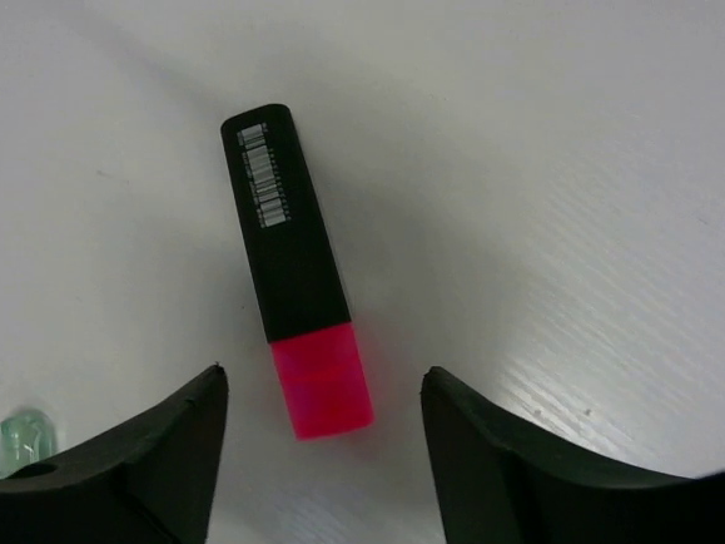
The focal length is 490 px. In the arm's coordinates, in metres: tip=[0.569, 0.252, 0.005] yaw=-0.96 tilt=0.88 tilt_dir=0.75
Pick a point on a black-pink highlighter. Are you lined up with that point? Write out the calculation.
Black-pink highlighter: pixel (289, 268)
Going straight down, the gripper lands at: (324, 378)
Gap right in the image ≈ -0.010 m
Gap up in the image ≈ 0.033 m
Image right, in the arm's axes = (cos(yaw), sin(yaw)) = (cos(-0.96), sin(-0.96)) = (0.574, -0.819)
Image up, in the arm's axes = (-sin(yaw), cos(yaw)) = (0.819, 0.574)
Move = gap right × image right + gap up × image up = -0.010 × (0.574, -0.819) + 0.033 × (0.819, 0.574) = (0.021, 0.027) m
Goal = tip + move = (0.569, 0.252) + (0.021, 0.027) = (0.590, 0.279) m
Length of the move = √(0.021² + 0.027²) = 0.034 m
Lined up (within 0.02 m)? 0.034 ≥ 0.02, so no
